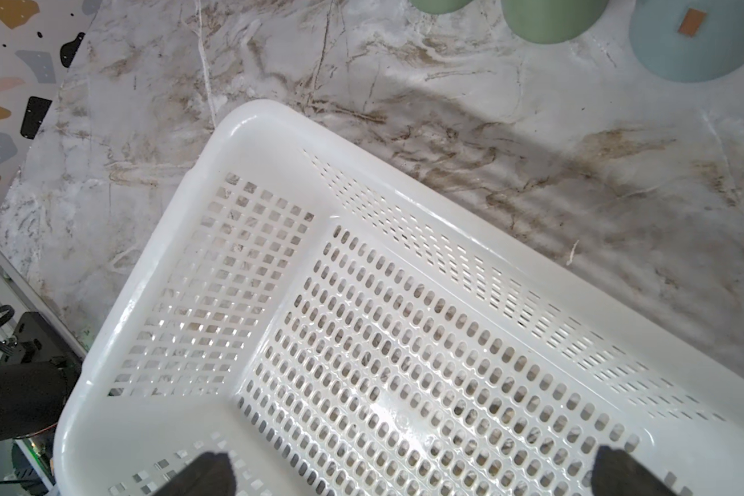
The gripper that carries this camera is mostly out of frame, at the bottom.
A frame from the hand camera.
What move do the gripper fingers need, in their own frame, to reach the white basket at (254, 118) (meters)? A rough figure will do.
left by 0.10, then up by 0.05, then forward by 0.18

